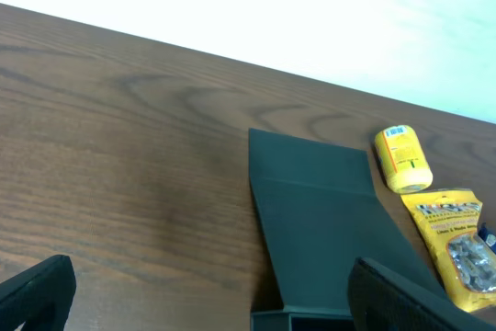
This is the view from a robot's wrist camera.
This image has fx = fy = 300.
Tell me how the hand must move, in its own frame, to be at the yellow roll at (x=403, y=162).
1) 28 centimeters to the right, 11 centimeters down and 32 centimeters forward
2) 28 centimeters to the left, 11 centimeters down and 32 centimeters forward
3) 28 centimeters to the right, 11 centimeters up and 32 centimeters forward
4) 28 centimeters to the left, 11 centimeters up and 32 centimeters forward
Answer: 1
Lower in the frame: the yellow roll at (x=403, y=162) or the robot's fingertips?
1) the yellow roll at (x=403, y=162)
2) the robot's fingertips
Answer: 2
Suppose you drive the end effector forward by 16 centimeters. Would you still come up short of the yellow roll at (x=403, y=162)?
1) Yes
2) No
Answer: 1
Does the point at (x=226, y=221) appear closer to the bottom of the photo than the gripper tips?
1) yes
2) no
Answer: 2
